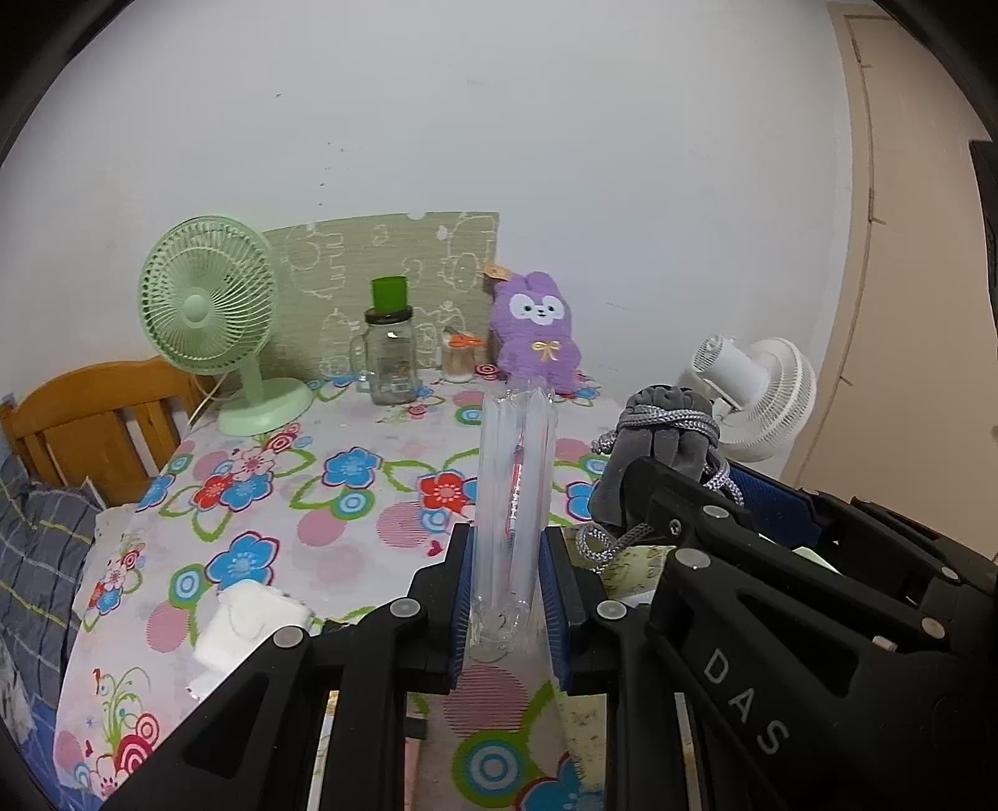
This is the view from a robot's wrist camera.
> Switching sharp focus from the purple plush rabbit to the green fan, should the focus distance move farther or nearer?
nearer
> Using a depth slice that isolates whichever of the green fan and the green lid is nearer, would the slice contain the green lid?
no
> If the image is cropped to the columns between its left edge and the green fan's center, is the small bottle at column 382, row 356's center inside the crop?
no
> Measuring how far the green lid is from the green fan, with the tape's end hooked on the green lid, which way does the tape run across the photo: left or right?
left
